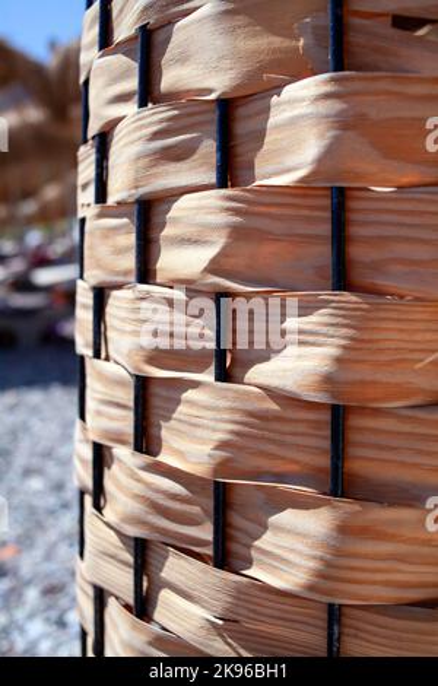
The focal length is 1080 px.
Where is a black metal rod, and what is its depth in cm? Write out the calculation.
Pixel: (222, 323)
Edge pixels: (218, 568), (222, 99)
Span in pixels = √((222 − 218)² + (568 − 99)²) = 469 px
Physical span ≈ 25.3 cm
Depth = focal length × physical span / span in pixels = 1080 × 25.3 / 469 = 58.3 cm
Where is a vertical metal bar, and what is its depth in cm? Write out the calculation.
Pixel: (137, 380)
Edge pixels: (137, 616), (146, 25)
Span in pixels = √((146 − 137)² + (616 − 25)²) = 591 px
Physical span ≈ 33.9 cm
Depth = focal length × physical span / span in pixels = 1080 × 33.9 / 591 = 61.9 cm
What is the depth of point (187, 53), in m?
0.59
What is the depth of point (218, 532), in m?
0.60
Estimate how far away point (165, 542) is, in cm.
62.9
